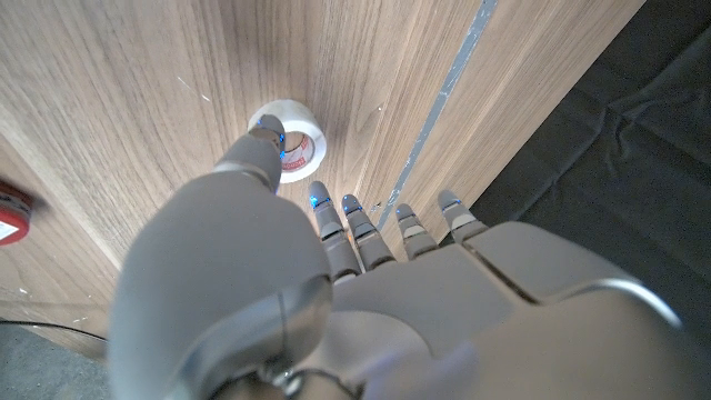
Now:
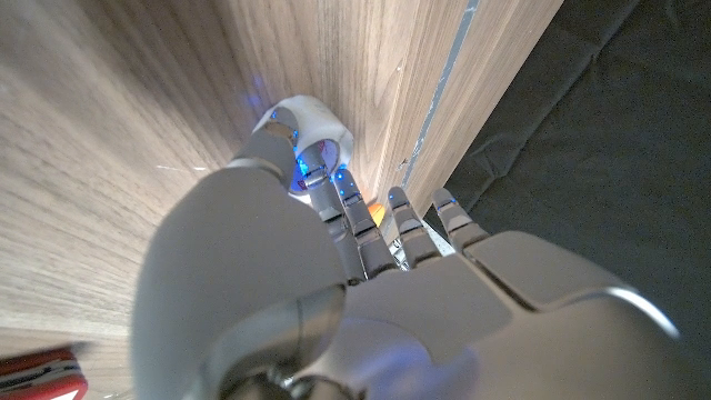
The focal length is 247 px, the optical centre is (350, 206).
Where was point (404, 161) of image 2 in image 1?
[380, 204]
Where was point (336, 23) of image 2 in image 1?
[333, 48]
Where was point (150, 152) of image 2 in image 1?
[174, 66]
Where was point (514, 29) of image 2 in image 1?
[486, 130]
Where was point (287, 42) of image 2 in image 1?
[295, 43]
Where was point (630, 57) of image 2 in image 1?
[581, 189]
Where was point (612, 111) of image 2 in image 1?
[567, 232]
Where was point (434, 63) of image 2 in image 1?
[412, 122]
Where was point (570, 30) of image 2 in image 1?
[538, 155]
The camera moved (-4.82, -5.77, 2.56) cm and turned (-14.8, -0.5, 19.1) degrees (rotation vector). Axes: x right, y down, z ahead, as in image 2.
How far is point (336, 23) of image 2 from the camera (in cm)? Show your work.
In image 1: (333, 48)
Lens distortion: small, but non-square pixels can throw off triangulation
Estimated depth ≈ 13.5 cm
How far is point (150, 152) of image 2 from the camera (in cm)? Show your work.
In image 1: (174, 66)
Lens distortion: small, but non-square pixels can throw off triangulation
Estimated depth ≈ 11.7 cm
